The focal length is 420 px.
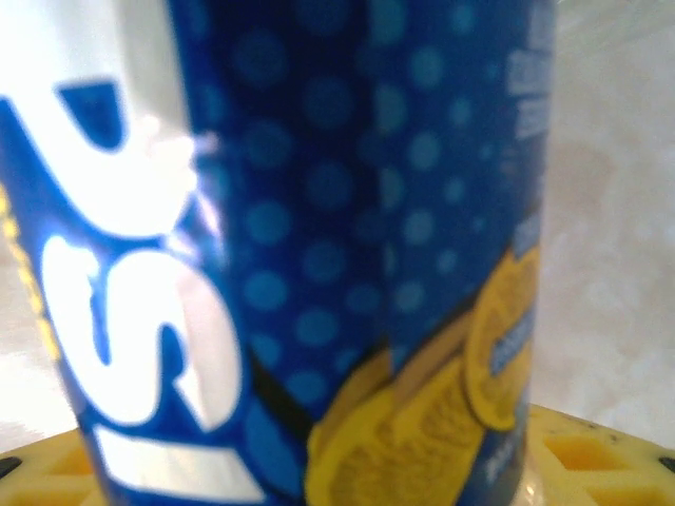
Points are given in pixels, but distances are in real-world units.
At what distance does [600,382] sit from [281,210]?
171mm

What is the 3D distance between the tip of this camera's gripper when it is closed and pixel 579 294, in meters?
0.11

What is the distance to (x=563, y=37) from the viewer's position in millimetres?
133

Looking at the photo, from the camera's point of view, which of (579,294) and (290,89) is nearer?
(290,89)

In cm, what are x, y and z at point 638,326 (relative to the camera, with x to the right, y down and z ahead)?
(12.0, 2.7, 16.4)

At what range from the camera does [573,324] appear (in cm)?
15.5

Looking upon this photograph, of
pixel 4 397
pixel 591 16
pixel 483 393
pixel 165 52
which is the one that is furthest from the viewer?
pixel 591 16

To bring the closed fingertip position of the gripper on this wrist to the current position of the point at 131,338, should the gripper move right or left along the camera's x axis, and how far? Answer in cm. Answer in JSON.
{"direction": "left", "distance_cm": 2.5}

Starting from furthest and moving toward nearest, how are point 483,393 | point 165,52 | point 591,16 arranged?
1. point 591,16
2. point 483,393
3. point 165,52

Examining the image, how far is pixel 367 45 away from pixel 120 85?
0.03 m

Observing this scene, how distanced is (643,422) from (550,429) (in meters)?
0.14

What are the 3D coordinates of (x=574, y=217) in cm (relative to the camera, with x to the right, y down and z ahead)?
(8.4, -1.4, 14.7)

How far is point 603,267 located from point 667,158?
4.6cm

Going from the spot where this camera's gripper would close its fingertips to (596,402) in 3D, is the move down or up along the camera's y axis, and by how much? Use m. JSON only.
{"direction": "down", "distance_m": 0.023}

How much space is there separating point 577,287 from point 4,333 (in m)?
0.18

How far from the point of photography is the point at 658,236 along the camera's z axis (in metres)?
0.16

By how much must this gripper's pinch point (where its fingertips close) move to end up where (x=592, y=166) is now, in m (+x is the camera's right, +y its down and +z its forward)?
(0.089, -0.067, 0.051)

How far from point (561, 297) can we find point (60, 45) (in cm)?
16.0

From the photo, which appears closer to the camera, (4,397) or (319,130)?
(319,130)

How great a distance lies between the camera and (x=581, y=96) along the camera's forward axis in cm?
13.8

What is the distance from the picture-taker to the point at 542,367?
0.509ft

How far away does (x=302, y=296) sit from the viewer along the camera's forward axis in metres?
0.05

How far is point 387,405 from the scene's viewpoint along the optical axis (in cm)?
5.4

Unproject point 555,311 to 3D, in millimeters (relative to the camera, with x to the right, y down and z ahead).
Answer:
(80, 20, 152)

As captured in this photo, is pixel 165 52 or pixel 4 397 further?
pixel 4 397

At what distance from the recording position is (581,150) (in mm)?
142

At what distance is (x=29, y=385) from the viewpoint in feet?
0.37
